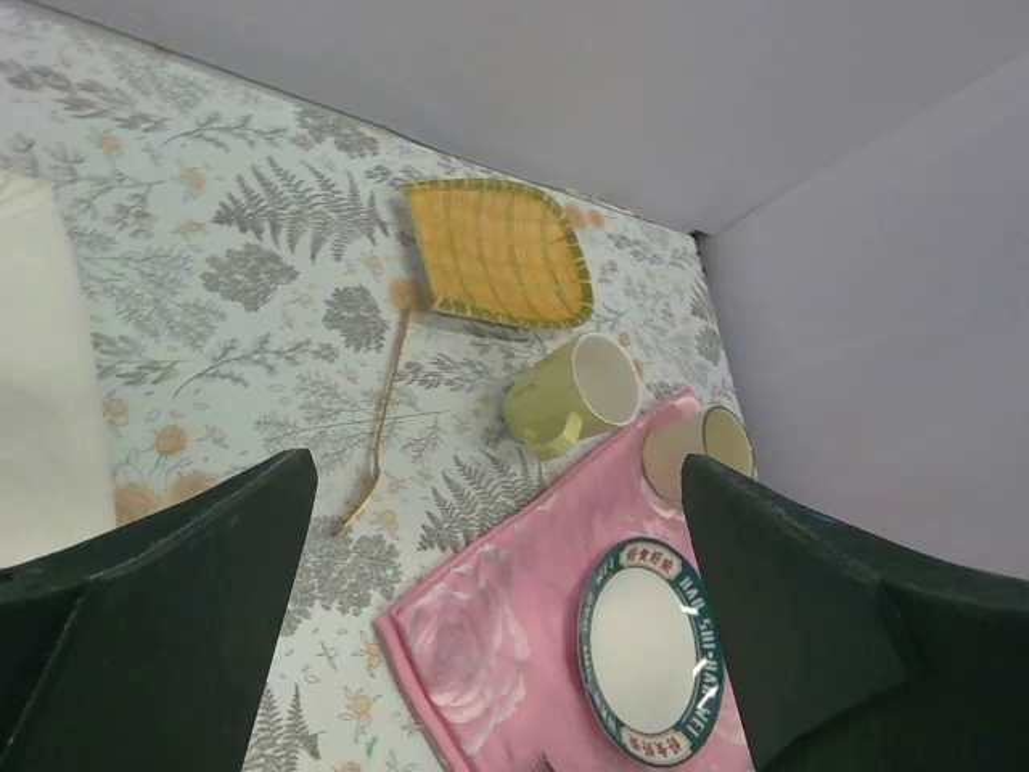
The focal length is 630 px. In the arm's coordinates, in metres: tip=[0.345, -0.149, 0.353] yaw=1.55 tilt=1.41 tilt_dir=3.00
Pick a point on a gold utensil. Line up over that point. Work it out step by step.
Gold utensil: at (383, 409)
Where the gripper would land: (168, 620)
Gap right in the picture ≈ 0.121 m
Gap up in the picture ≈ 0.177 m
Picture right, in the arm's axes = (cos(yaw), sin(yaw)) = (cos(1.55), sin(1.55)) = (0.021, 1.000)
Picture up, in the arm's axes = (-sin(yaw), cos(yaw)) = (-1.000, 0.021)
Move = gap right × picture right + gap up × picture up = 0.121 × (0.021, 1.000) + 0.177 × (-1.000, 0.021) = (-0.174, 0.125) m
Target = tip + move = (0.345, -0.149) + (-0.174, 0.125) = (0.171, -0.024) m
Length of the move = √((-0.174)² + 0.125²) = 0.214 m
Lined up to begin with (within 0.02 m)? 0.214 ≥ 0.02, so no
